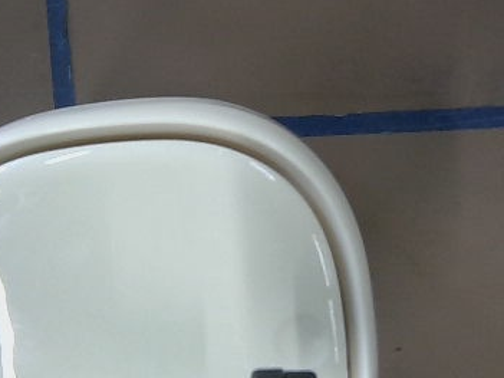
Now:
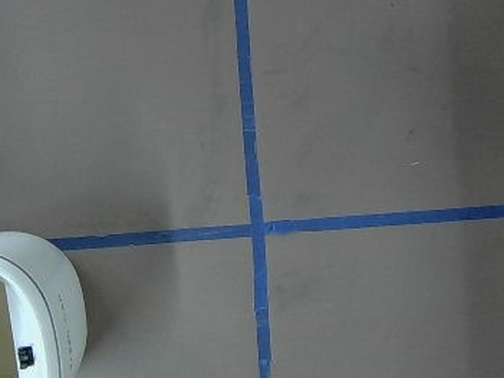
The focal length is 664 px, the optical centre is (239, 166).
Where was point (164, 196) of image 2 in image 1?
[447, 50]
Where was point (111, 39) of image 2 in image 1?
out of view
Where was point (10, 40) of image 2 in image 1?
out of view
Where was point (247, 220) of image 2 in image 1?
out of view
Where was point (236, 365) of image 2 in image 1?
out of view
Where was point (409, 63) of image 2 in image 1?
out of view
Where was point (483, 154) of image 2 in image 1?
out of view
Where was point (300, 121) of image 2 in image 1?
out of view
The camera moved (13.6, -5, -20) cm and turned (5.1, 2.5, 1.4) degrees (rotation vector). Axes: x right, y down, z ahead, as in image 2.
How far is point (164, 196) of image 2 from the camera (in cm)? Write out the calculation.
Same point in image 1: (447, 50)
Lens distortion: small
With the camera's turn undone = (447, 50) rotated by (-5.1, -2.5, -1.4) degrees = (411, 107)
Parallax in x = 411 - 164 = 247 px
Pixels from centre = 411 - 239 = 172 px
Depth = (focal length · move right - pixels from centre · move ahead) / parallax = (664 · 13.6 - 172 · (-20)) / 247 = (9030.4 - (-3440)) / 247 = 12470.4 / 247 = 50.5 cm
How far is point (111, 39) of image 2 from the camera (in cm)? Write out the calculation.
Same point in image 1: out of view, so can't triangulate
Depth ≈ 49.7 cm
